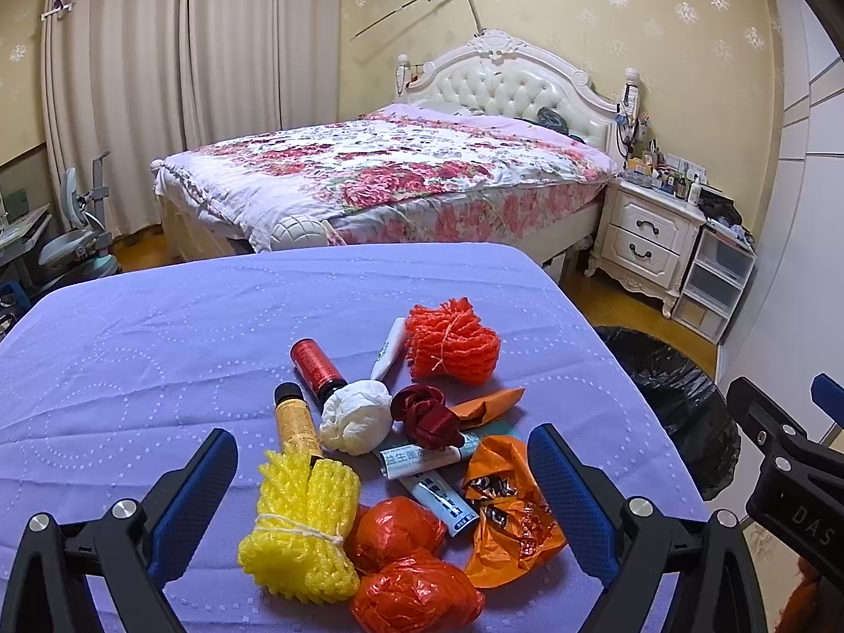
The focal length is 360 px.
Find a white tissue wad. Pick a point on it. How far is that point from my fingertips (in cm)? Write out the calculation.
Where the fingertips would meet: pixel (380, 426), depth ≈ 13.1 cm
White tissue wad: pixel (354, 418), depth ≈ 19.0 cm
Ahead = object depth - fingertip depth = 19.0 - 13.1 = 5.9 cm
Right of the fingertips ≈ -1.4 cm
Down from the fingertips ≈ 1.2 cm
Straight-line distance = √(ahead² + right² + down²) = √(5.9² + (-1.4)² + 1.2²) = 6.2 cm
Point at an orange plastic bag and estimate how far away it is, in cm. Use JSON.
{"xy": [517, 534], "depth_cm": 14.2}
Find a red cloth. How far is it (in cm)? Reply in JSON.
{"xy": [429, 423], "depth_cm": 17.7}
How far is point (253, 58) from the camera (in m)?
2.039
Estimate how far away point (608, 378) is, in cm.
24.9
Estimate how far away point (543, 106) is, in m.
1.684
